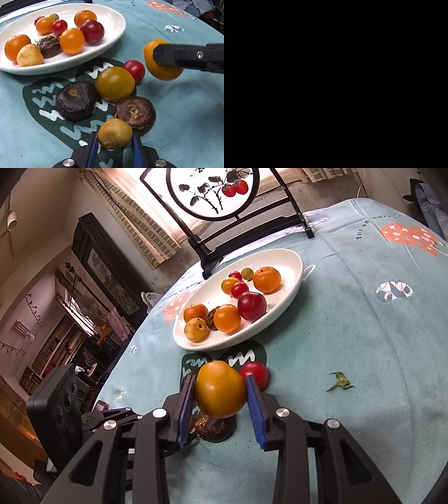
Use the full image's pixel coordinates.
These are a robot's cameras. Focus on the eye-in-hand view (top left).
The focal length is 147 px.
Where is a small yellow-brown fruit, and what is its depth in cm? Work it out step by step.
Pixel: (115, 134)
Edge pixels: (100, 127), (129, 143)
Size in the image = sqrt((129 - 100)^2 + (143 - 127)^2) = 33 px
True size: about 2.7 cm
Distance = focal length * true size / size in the image = 147 * 2.7 / 33 = 12.0 cm
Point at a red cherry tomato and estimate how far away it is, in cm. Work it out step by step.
Pixel: (134, 71)
Edge pixels: (128, 60), (142, 79)
Size in the image = sqrt((142 - 128)^2 + (79 - 60)^2) = 24 px
True size: about 2.8 cm
Distance = focal length * true size / size in the image = 147 * 2.8 / 24 = 17.1 cm
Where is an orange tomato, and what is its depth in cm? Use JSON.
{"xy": [164, 73], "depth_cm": 12.4}
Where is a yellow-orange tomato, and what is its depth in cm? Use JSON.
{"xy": [115, 83], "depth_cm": 14.8}
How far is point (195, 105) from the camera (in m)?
0.170
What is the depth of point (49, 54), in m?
0.195
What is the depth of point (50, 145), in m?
0.130
